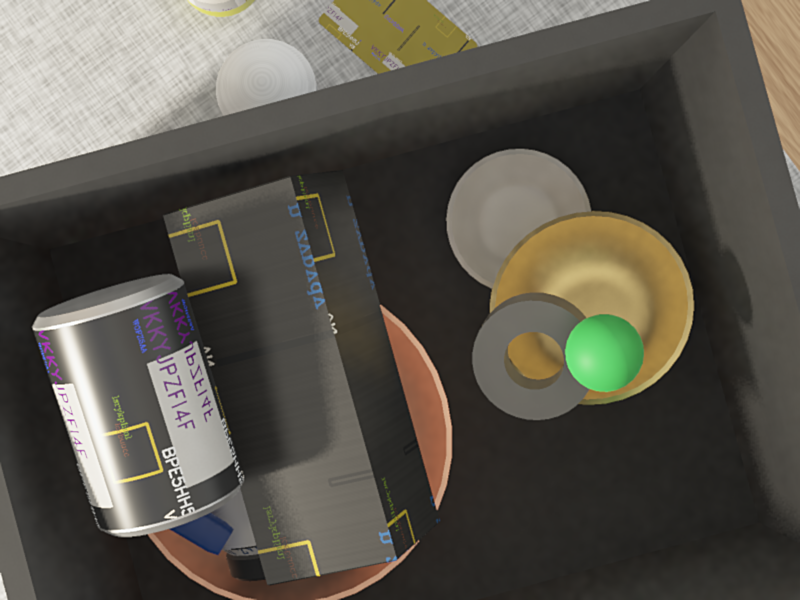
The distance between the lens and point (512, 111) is 83.9 cm.
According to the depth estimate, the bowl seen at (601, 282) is 84.5 cm from the camera.
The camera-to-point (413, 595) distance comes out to 89.0 cm.
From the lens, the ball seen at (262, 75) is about 84.0 cm away.
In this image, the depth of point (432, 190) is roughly 89.5 cm.
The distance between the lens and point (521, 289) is 84.2 cm.
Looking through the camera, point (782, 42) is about 182.9 cm away.
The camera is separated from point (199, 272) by 72.6 cm.
